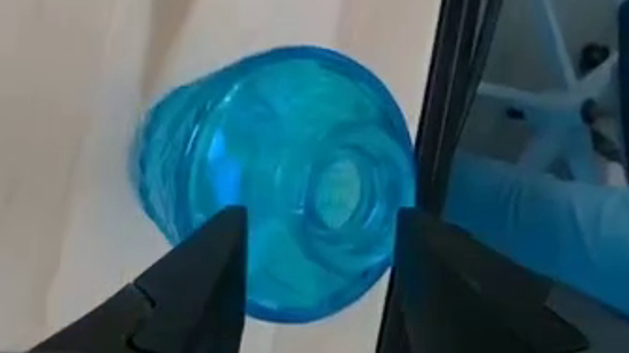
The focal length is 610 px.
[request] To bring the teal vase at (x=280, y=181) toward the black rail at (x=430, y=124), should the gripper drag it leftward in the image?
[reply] no
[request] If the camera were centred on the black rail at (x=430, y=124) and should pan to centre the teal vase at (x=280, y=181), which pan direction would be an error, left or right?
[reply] right
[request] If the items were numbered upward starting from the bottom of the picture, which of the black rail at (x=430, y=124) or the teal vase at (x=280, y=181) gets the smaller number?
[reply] the teal vase
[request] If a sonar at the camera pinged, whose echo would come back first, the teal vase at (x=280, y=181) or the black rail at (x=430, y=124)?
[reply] the teal vase
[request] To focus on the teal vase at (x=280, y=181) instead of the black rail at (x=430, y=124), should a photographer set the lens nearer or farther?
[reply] nearer
